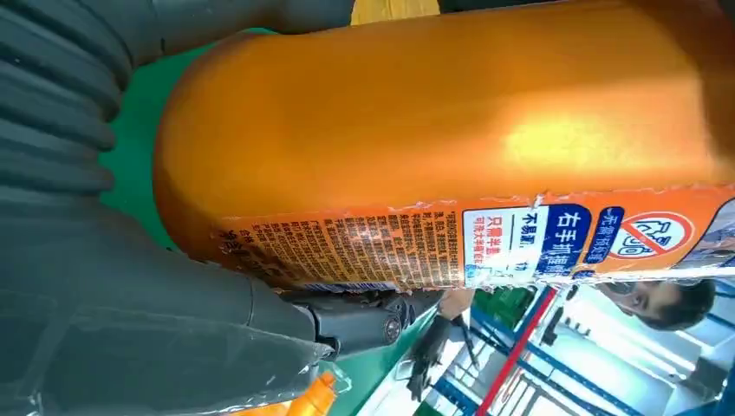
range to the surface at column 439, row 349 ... 34 in
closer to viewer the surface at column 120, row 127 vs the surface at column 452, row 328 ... the surface at column 120, row 127
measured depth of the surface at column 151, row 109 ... 9 in
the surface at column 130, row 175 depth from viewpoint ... 9 in
